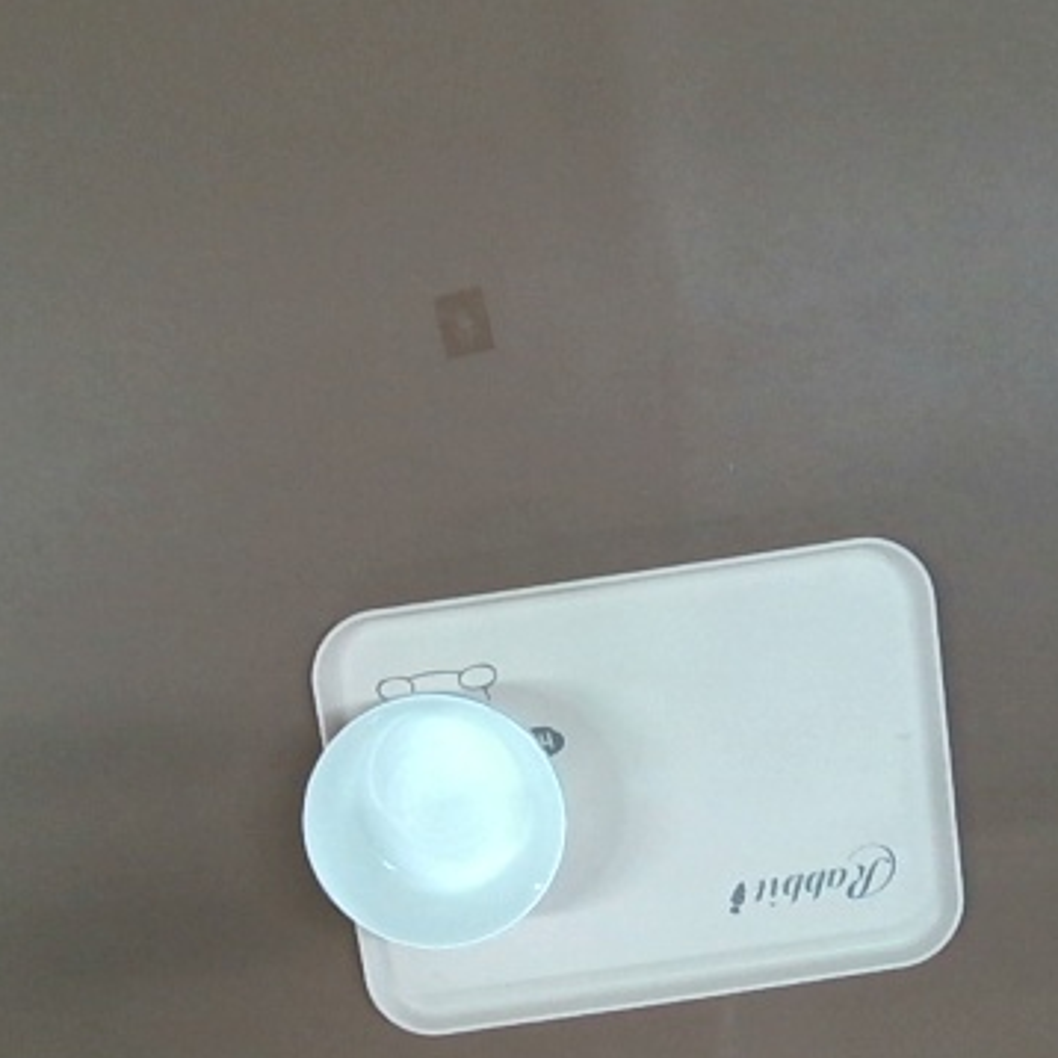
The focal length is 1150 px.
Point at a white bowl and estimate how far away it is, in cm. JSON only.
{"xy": [435, 802], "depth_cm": 56.0}
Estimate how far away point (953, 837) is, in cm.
57.9
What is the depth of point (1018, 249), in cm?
54.0
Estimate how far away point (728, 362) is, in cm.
54.7
